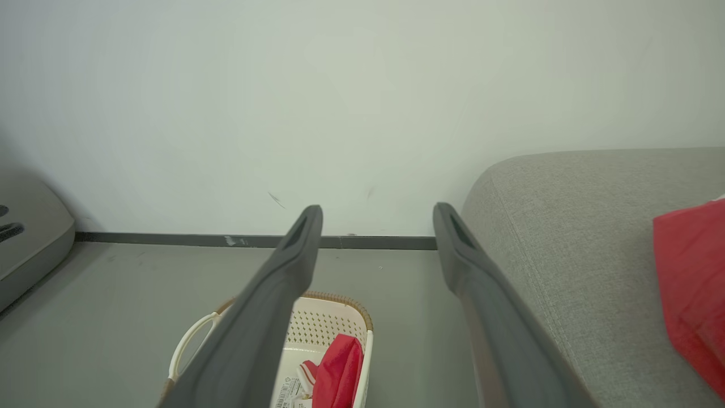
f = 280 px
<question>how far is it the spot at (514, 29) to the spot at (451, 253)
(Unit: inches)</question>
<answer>20 in</answer>
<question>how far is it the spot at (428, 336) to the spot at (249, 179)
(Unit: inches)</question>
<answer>22 in</answer>
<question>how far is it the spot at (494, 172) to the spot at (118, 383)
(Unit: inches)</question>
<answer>33 in</answer>
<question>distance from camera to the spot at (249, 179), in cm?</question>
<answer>73 cm</answer>
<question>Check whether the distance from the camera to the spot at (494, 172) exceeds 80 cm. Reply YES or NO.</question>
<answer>NO</answer>
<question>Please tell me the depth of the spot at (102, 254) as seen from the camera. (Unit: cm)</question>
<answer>93 cm</answer>
